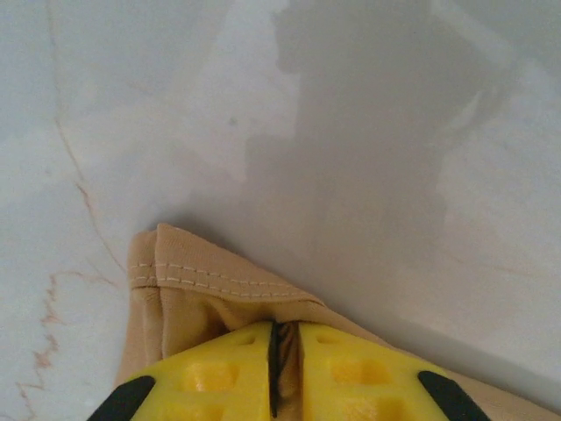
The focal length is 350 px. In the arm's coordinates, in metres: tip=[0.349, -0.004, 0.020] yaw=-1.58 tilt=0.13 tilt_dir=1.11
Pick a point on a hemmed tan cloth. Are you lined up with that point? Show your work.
Hemmed tan cloth: pixel (202, 285)
Spot straight below the gripper: (286, 338)
Offset right in the picture ≈ -0.019 m
Offset up in the picture ≈ 0.021 m
Picture right, in the arm's axes = (cos(yaw), sin(yaw)) = (cos(-1.58), sin(-1.58)) = (-0.009, -1.000)
Picture up, in the arm's axes = (-sin(yaw), cos(yaw)) = (1.000, -0.009)
Move = offset right × picture right + offset up × picture up = -0.019 × (-0.009, -1.000) + 0.021 × (1.000, -0.009) = (0.021, 0.019) m
Goal = tip + move = (0.349, -0.004) + (0.021, 0.019) = (0.370, 0.015) m
Length of the move = √(0.021² + 0.019²) = 0.028 m
Lined up (within 0.02 m)? 0.028 ≥ 0.02, so no
